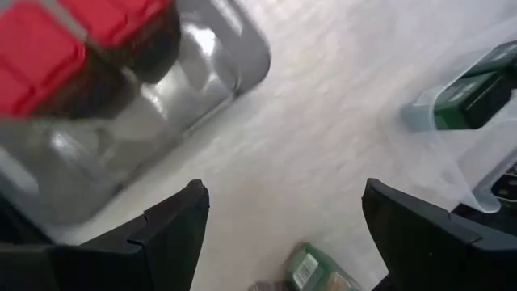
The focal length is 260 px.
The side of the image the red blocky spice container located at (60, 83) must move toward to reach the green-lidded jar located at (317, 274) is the right.
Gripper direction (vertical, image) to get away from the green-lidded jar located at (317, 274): up.
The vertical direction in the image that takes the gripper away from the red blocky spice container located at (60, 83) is down.
